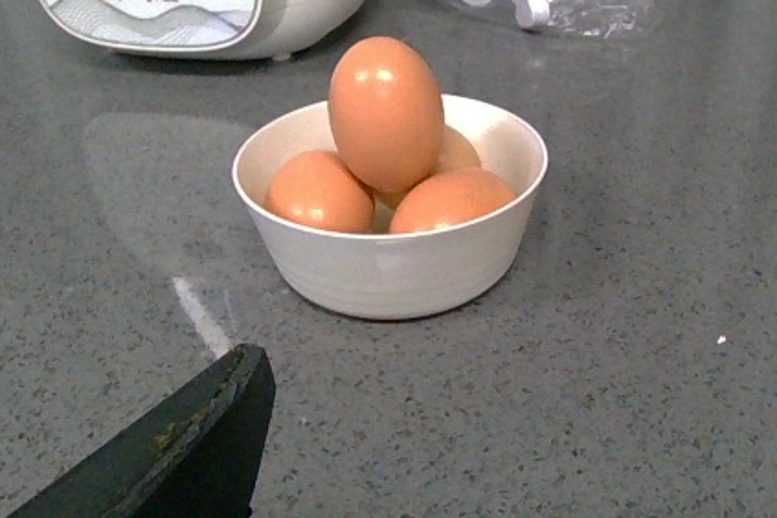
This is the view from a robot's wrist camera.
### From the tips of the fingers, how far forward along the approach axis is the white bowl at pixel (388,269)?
About 12.4 cm

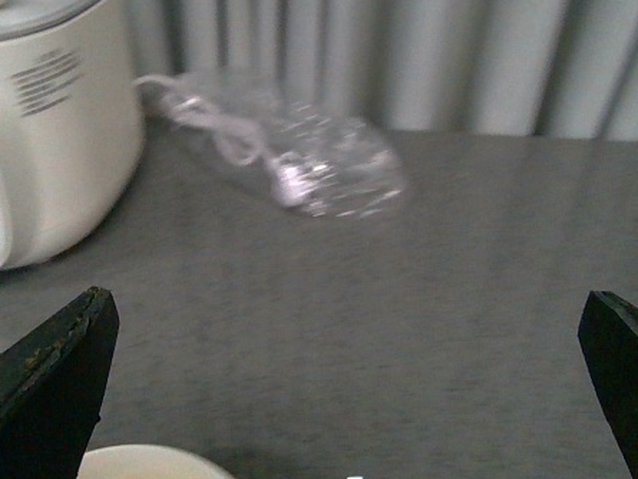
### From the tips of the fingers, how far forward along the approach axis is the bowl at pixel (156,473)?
About 6.1 cm

